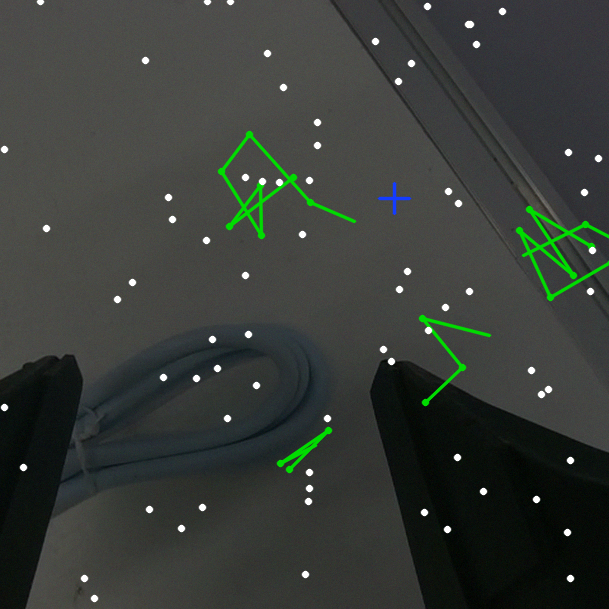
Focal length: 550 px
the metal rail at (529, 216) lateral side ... right
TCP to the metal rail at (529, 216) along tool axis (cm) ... 11.6
